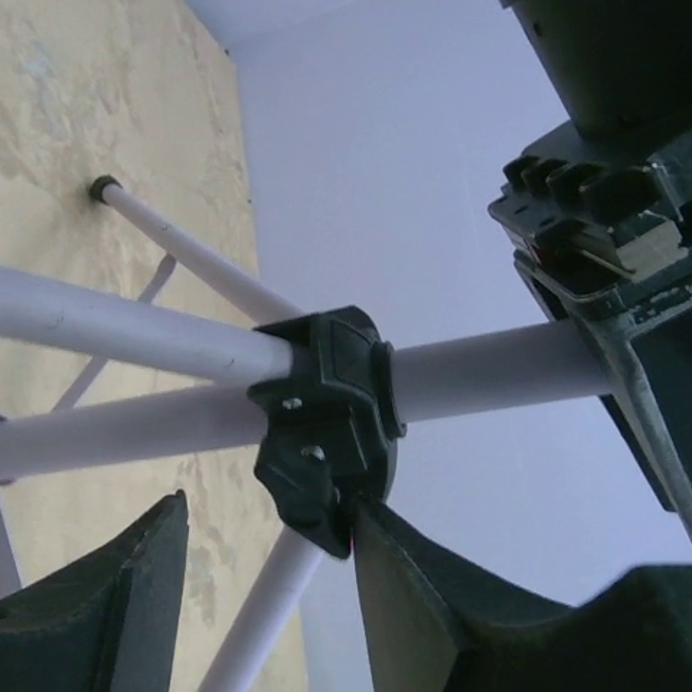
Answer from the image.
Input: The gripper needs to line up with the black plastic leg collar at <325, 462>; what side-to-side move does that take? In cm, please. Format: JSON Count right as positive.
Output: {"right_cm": 1.3}
